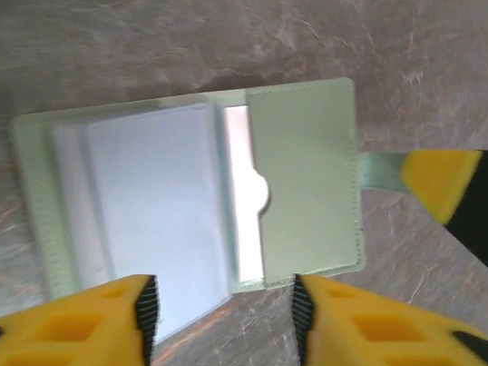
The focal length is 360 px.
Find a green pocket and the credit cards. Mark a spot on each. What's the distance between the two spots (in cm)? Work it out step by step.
Green pocket: pixel (306, 186), depth ≈ 19.1 cm
Credit cards: pixel (240, 212), depth ≈ 17.9 cm
Difference across the image ≈ 3.8 cm
Depth difference = 19.1 - 17.9 = 1.2 cm
Distance = sqrt(difference across the image^2 + depth difference^2) = sqrt(3.8^2 + 1.2^2) = 4.0 cm
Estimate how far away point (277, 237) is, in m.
0.190
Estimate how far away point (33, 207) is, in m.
0.133
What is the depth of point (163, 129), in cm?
14.8
